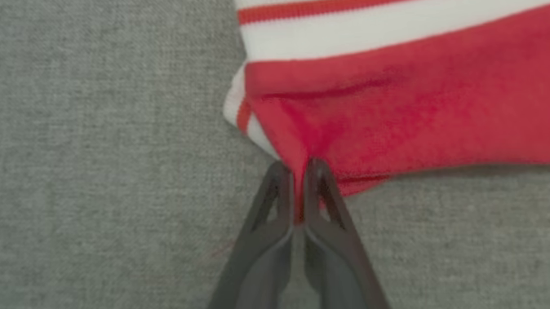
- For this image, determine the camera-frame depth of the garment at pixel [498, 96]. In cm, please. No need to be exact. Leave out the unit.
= 10
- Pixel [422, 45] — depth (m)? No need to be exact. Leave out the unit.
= 0.10
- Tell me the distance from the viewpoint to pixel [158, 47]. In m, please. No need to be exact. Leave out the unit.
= 0.11
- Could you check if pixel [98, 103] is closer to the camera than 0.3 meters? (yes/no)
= Yes
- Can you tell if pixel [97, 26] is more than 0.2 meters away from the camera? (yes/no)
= No
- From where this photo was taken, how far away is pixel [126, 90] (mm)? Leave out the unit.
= 110
